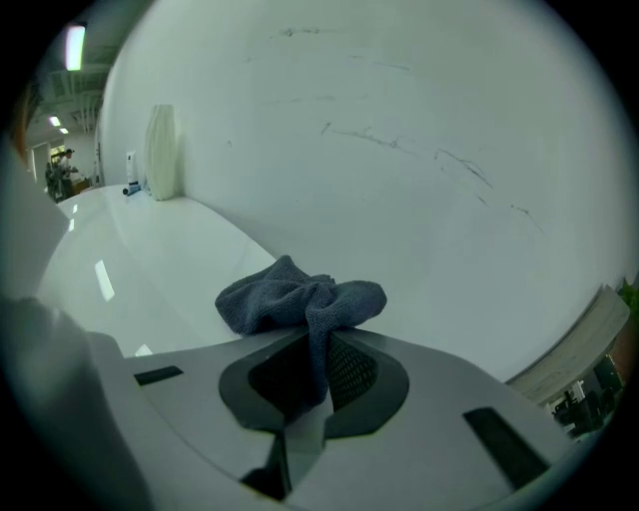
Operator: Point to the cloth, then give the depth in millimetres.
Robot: (299, 300), 103 mm
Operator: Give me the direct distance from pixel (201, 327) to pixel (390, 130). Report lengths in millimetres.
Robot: 269
